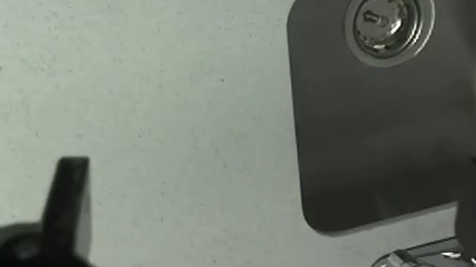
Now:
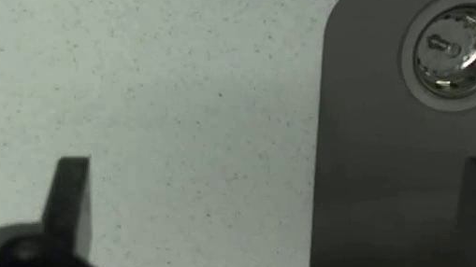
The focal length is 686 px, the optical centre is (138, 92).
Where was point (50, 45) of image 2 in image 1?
[103, 62]
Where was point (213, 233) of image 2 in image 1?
[231, 178]
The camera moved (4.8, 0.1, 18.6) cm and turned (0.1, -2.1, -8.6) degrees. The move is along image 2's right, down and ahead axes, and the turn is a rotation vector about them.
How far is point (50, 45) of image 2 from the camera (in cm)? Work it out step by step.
Same point in image 1: (103, 62)
Lens distortion: small
Without the rotation = (103, 62) rotated by (-0.1, 2.1, 8.6) degrees = (133, 60)
Disparity in x = 133 − 50 = 83 px
Pixels from centre = 133 − 138 = -5 px
Depth = (focal length × move right − pixels from centre × move ahead) ÷ disparity = (686 × 4.8 − (-5) × 18.6) ÷ 83 = (3292.8 − (-93)) ÷ 83 = 3385.8 ÷ 83 = 40.8 cm
